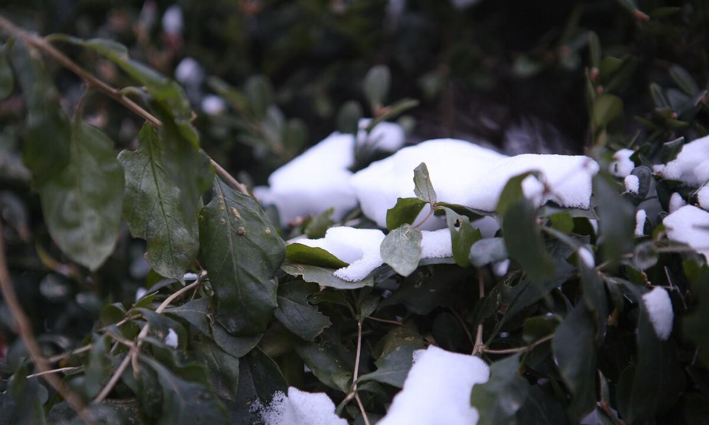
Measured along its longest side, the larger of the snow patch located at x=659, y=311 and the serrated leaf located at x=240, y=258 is the serrated leaf.
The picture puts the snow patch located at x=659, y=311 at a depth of 32.0 centimetres.
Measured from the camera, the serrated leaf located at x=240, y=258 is 34.6 centimetres away.
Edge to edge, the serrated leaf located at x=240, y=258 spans 3.8 centimetres.
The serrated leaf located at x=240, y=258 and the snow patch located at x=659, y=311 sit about 19.0 centimetres from each other.
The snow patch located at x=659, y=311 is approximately 1.1 centimetres in width.
